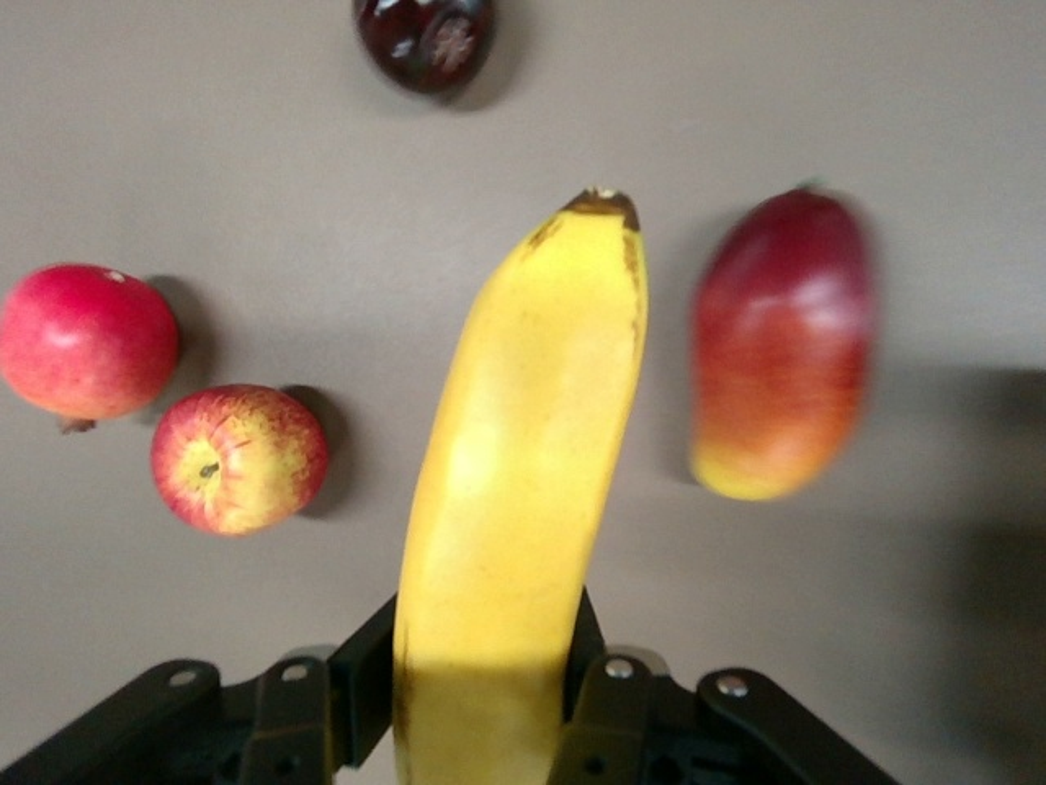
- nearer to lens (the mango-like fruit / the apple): the mango-like fruit
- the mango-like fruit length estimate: 5 in
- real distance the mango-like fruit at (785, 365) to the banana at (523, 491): 6 in
